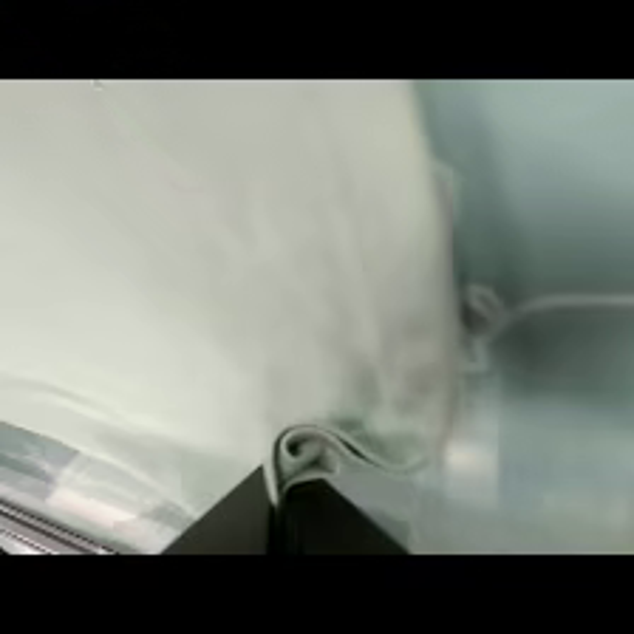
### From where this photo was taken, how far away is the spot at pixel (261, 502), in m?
The camera is 0.160 meters from the spot at pixel (261, 502).

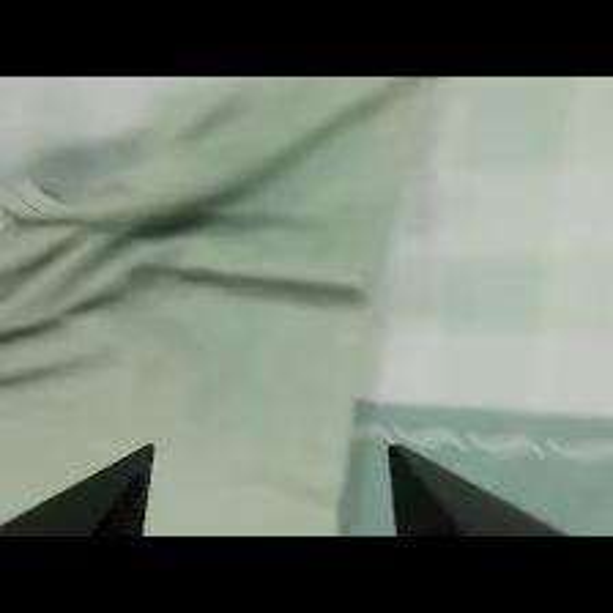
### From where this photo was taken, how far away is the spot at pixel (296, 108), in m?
The camera is 0.297 meters from the spot at pixel (296, 108).

